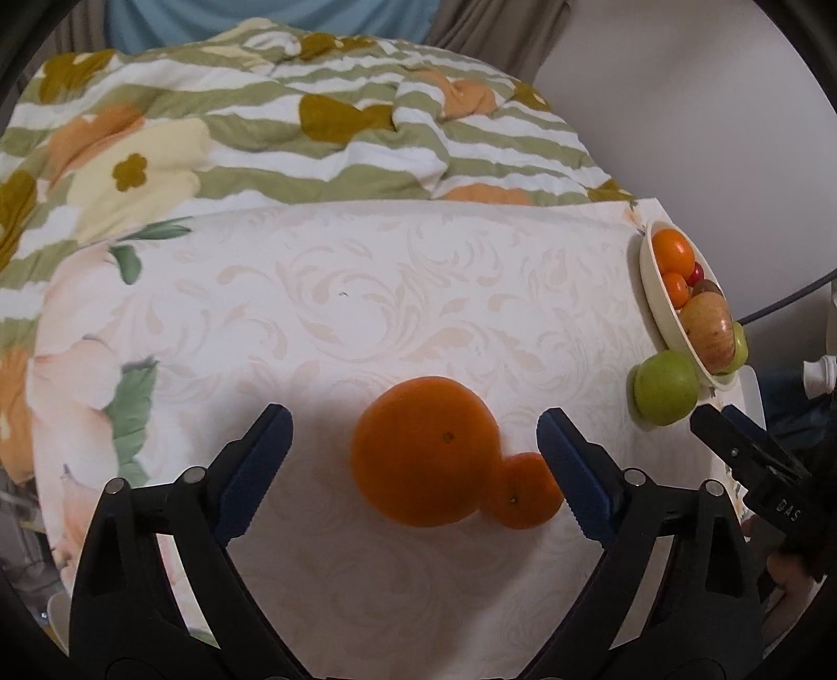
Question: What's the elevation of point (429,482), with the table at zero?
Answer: Approx. 4.5 cm.

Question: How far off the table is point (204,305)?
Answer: Approx. 0.0 cm.

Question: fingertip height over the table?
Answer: Approx. 1.9 cm.

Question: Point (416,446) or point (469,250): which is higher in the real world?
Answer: Point (416,446).

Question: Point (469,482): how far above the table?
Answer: Approx. 4.4 cm.

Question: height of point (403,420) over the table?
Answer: Approx. 4.4 cm.

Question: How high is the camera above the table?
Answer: Approx. 14.6 cm.

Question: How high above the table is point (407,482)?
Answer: Approx. 4.3 cm.

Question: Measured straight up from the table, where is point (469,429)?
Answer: Approx. 4.6 cm.

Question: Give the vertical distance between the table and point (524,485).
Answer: Approx. 2.9 cm.

